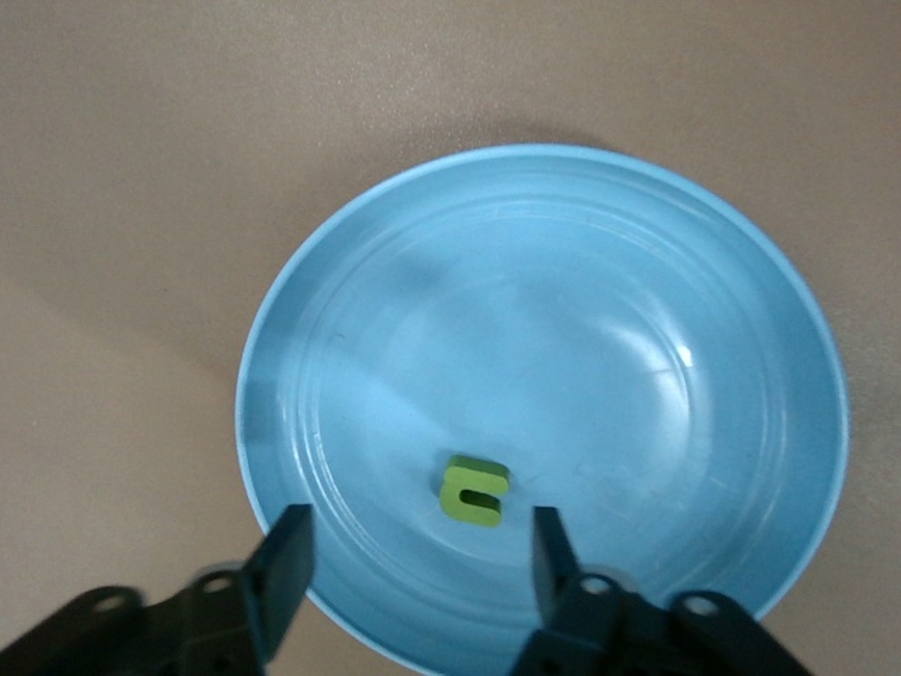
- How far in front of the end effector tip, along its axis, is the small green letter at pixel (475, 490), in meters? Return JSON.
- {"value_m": 0.039}
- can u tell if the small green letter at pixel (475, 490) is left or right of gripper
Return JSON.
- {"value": "right"}
